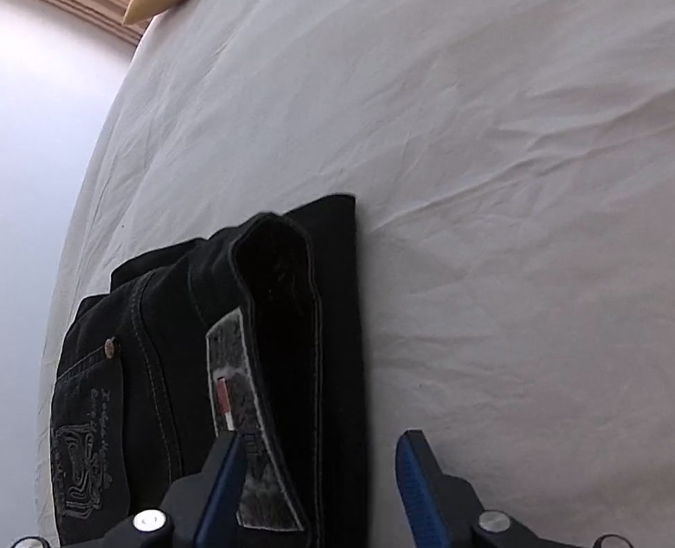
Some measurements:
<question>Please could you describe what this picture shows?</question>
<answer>A gripper with two dark fingers is positioned over a pale, wrinkled sheet, with a folded pair of black pants with a patch on the waistband lying at the left.</answer>
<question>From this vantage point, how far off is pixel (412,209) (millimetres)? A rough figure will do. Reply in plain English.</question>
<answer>Pixel (412,209) is at a depth of 177 mm.</answer>
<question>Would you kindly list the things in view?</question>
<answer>Folded black pants, pale sheet, gripper fingers, yellowish object, white wall</answer>
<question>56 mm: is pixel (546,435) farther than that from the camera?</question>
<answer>yep</answer>
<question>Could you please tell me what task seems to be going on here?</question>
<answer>Handling or folding clothing</answer>
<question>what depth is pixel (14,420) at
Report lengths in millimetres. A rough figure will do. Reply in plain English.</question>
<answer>In camera coordinates, pixel (14,420) has a depth of 942 mm.</answer>
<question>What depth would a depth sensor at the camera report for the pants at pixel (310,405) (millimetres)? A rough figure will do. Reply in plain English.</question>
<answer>Looking through the camera, the pants at pixel (310,405) are about 149 mm away.</answer>
